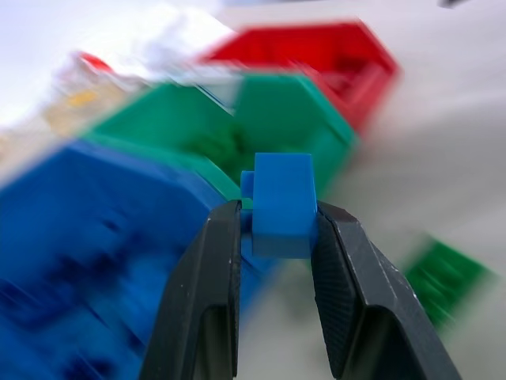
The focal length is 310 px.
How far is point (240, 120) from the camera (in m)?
0.285
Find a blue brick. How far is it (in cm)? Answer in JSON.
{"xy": [284, 201], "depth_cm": 9.1}
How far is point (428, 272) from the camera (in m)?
0.157
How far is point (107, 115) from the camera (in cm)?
26.7
